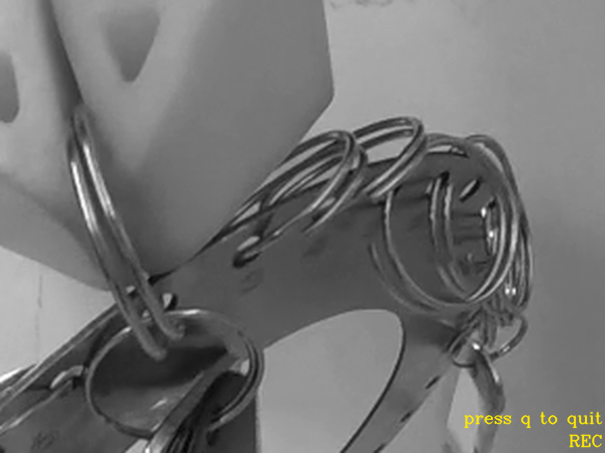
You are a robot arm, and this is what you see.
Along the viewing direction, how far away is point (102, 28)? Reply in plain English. Roughly 6.8 centimetres.
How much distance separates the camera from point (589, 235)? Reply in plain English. Roughly 33.8 centimetres.
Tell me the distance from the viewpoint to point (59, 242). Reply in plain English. About 7.0 centimetres.
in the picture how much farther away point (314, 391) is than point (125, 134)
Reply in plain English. It's 22.3 centimetres deeper.
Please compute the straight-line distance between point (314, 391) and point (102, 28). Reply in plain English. Straight line: 23.4 centimetres.
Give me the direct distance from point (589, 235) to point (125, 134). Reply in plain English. That's roughly 30.2 centimetres.
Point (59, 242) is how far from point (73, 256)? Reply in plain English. Just about 0.2 centimetres.
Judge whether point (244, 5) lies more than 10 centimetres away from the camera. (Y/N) N
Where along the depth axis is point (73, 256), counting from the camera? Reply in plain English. 7.0 centimetres, roughly.
